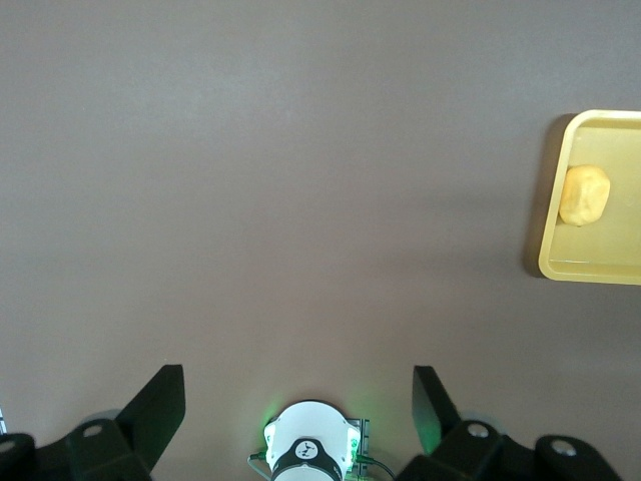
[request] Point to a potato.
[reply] (584,194)
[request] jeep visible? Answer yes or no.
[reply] No.
